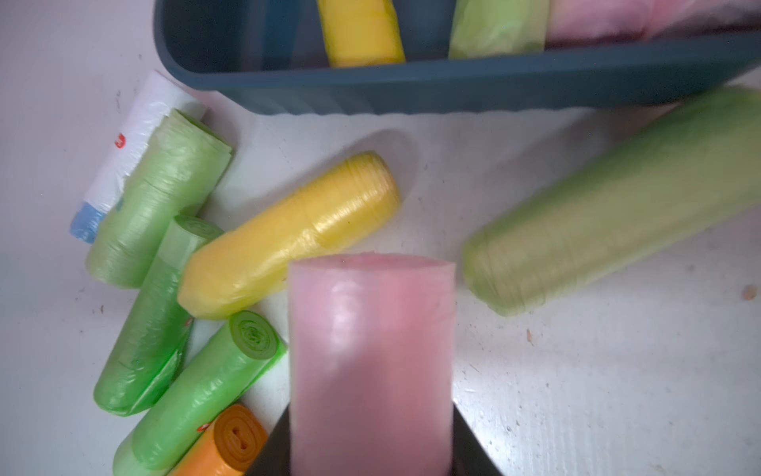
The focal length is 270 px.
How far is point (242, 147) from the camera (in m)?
0.237
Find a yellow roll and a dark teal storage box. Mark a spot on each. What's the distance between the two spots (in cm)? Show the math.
Yellow roll: pixel (345, 205), depth: about 16.5 cm
Dark teal storage box: pixel (244, 48), depth: about 23.6 cm
Gap across the image: about 16.7 cm
Depth gap = 23.6 - 16.5 = 7.1 cm
Straight-line distance = sqrt(gap across the image^2 + depth gap^2) = sqrt(16.7^2 + 7.1^2) = 18.1 cm
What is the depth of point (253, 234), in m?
0.173
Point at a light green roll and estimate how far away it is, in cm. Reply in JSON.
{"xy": [144, 361], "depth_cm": 20.3}
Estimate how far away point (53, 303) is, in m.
0.288
